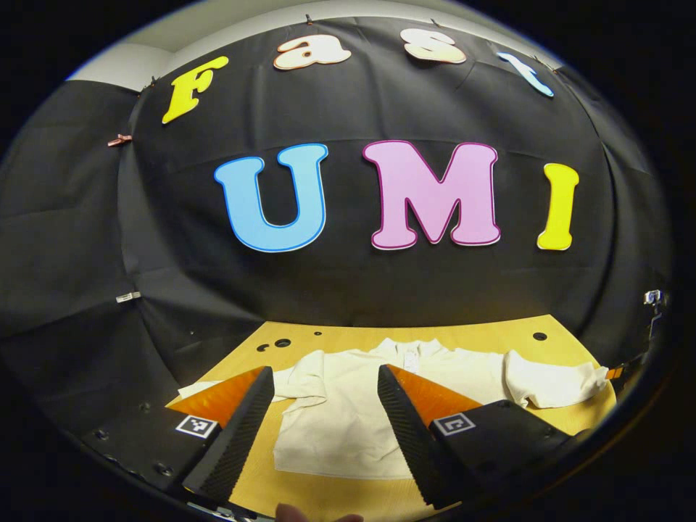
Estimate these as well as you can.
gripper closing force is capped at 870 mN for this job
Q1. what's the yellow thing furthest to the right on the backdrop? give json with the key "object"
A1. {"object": "letter i"}

Q2. Not the pixel distance, the real one: how far is pixel <177, 231> from the table near <483, 337>? I need it in cm.
A2. roughly 111.7 cm

Q3. Looking at this photo, what's the depth of the garment near <359, 406>? I need it in cm.
A3. roughly 40.8 cm

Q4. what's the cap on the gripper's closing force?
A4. 870 mN

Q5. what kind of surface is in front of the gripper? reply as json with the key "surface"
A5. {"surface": "light wooden table"}

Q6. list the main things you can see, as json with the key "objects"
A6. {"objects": ["cream long-sleeved top", "table", "black backdrop", "colourful letters", "gripper fingers", "square black and white markers", "clips"]}

Q7. For this image, determine the depth of the table near <483, 337>. I need it in cm.
A7. roughly 60.7 cm

